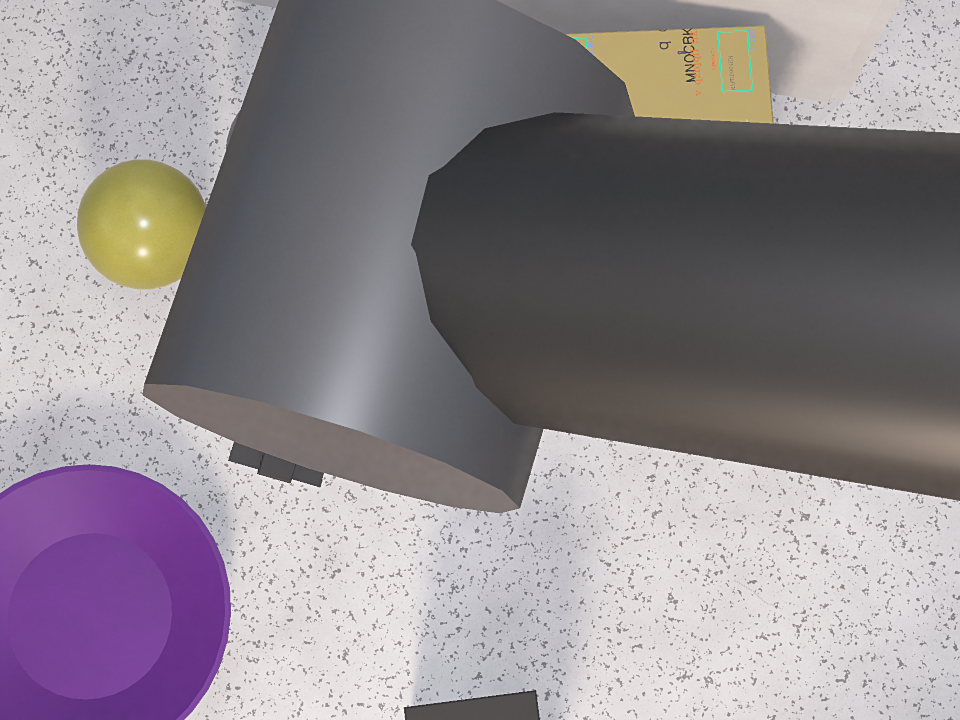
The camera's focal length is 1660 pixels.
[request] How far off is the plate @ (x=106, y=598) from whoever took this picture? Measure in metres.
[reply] 0.84 m
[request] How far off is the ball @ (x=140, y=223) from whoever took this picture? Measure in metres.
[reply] 0.82 m
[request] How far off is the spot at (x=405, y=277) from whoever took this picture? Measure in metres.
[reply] 0.41 m
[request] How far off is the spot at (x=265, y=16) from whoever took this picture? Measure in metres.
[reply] 0.91 m
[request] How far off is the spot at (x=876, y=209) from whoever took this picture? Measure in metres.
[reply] 0.36 m
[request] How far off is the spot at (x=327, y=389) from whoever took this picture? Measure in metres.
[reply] 0.41 m
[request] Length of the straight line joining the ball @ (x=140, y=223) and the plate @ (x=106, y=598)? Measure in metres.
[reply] 0.19 m
